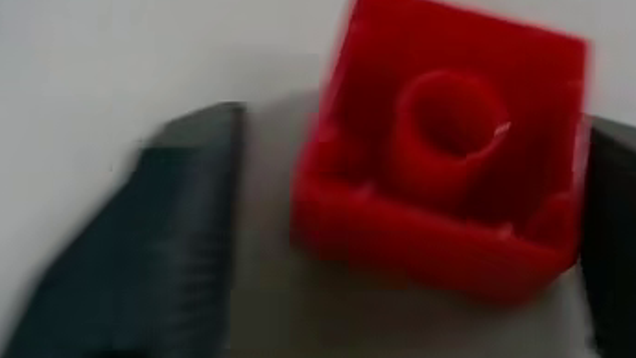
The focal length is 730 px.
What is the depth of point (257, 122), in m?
0.106
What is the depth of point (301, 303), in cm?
9.6
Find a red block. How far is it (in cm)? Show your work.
Position in the image: (441, 170)
Edge pixels: (417, 282), (490, 15)
Size in pixels = √((490 − 417)² + (282 − 15)²) = 277 px
Real size ≈ 3.6 cm
Distance from the camera = focal length × real size / size in pixels = 730 × 3.6 / 277 = 9.5 cm
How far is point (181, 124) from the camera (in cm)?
9.5
